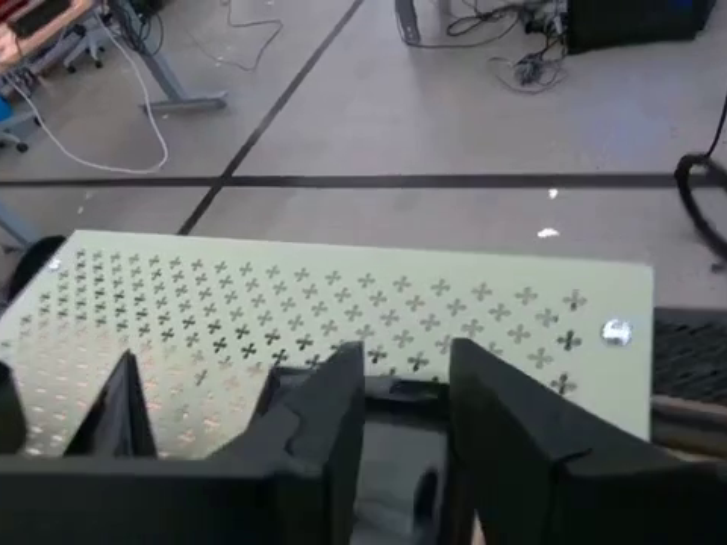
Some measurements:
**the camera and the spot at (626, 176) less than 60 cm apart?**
no

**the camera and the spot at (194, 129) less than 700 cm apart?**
yes

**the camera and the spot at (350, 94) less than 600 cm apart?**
yes

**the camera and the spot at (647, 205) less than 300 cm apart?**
yes

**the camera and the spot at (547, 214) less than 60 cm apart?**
no

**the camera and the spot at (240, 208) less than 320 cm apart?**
yes

